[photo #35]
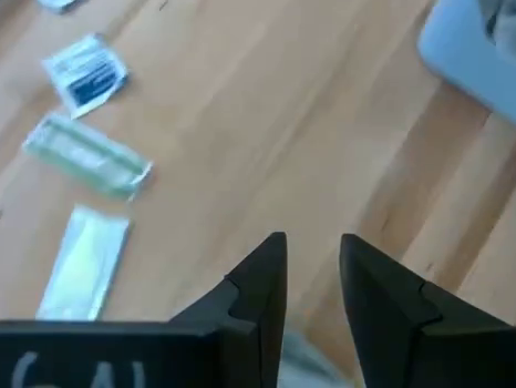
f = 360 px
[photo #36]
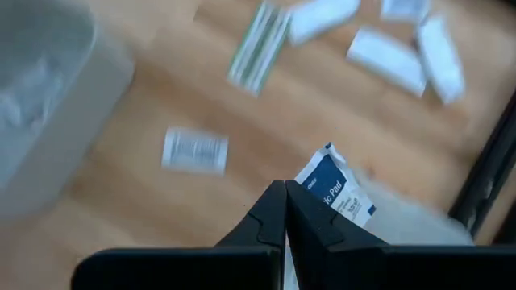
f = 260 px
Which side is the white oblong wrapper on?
right

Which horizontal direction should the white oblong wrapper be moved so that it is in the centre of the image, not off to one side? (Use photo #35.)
right

